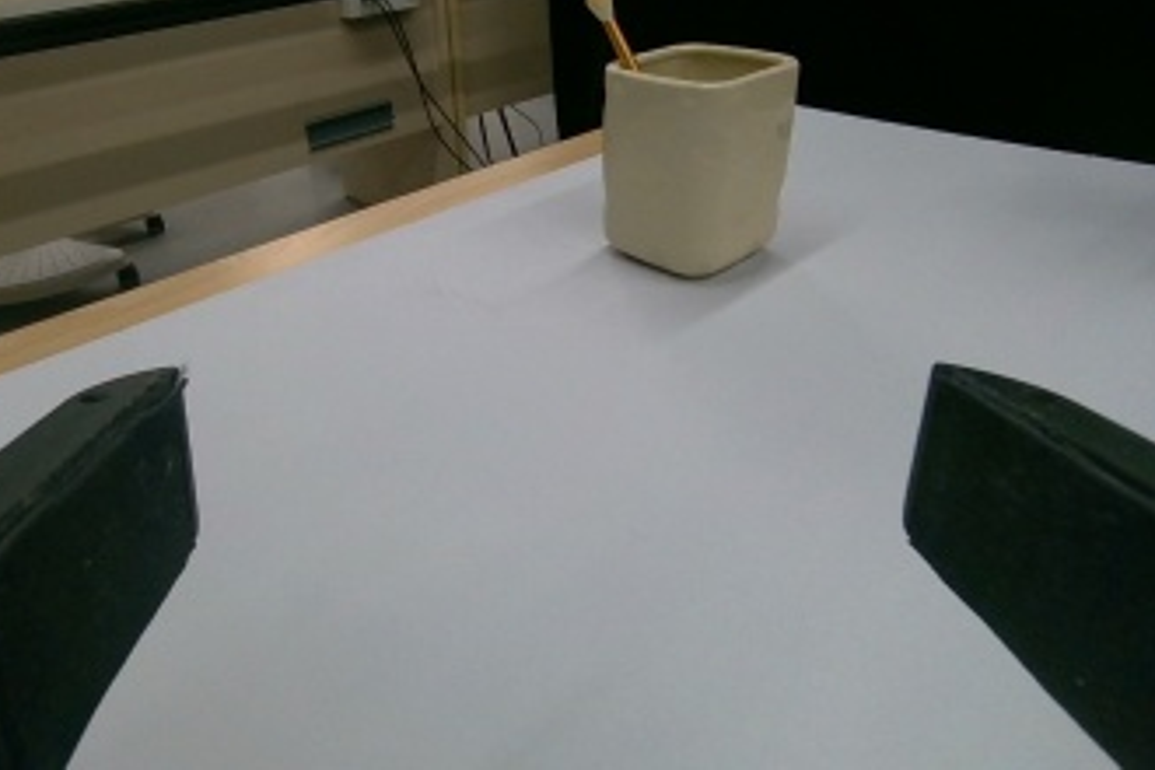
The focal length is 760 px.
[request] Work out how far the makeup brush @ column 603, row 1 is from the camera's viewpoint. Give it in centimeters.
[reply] approx. 39.4 cm
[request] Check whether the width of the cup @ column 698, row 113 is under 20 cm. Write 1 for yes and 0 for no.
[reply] 1
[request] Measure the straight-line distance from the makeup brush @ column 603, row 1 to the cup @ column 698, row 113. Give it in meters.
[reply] approx. 0.082 m
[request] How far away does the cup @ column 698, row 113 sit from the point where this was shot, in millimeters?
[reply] approx. 368 mm
